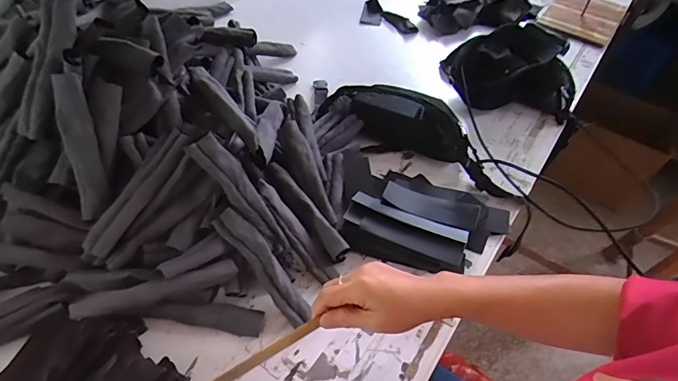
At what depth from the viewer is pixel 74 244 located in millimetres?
547

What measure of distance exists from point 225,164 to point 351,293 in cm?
23.9

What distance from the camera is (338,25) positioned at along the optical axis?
47.93 inches

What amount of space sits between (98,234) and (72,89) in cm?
17.7

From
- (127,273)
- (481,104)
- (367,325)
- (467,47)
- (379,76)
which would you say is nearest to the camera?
(367,325)

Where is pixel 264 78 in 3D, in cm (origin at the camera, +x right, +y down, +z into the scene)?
(-15.1, -22.7, 85.2)

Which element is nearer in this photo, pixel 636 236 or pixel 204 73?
pixel 204 73

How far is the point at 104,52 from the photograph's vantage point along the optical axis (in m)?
0.544

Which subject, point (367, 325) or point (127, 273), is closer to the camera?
point (367, 325)

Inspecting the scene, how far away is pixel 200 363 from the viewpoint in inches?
20.64

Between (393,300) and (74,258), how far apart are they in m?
0.415

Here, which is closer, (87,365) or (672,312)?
(672,312)

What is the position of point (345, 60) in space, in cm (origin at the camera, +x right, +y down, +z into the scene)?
(1.9, -39.7, 128.9)

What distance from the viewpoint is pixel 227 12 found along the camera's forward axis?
1.024 m

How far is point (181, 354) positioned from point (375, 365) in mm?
247

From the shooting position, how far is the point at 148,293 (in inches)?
20.02

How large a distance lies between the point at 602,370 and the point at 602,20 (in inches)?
49.04

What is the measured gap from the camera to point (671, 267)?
128.6 cm

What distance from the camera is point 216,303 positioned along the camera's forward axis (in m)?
0.564

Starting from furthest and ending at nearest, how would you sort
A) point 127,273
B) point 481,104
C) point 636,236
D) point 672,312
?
point 636,236
point 481,104
point 127,273
point 672,312

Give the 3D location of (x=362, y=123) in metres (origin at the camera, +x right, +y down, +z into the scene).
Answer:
(0.043, -0.120, 0.756)

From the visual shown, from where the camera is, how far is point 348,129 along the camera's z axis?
746mm

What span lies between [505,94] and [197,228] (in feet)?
2.251
